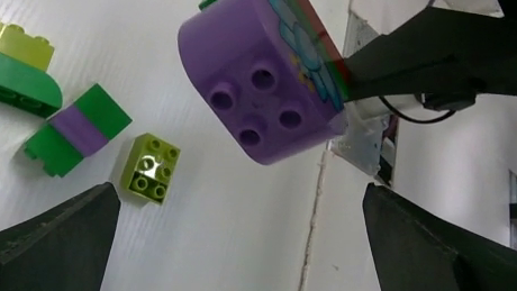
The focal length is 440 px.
Prompt: Trimming a strip off just one side edge, which side, left or right, would you crop to cut out the purple brick at (x=252, y=63) but keep the green brick at (x=98, y=106)?
A. left
B. right
Response: B.

Prompt: Would pulling the purple brick at (x=252, y=63) toward the green brick at (x=98, y=106) mean dragging it to the right in the image?
A. yes
B. no
Response: B.

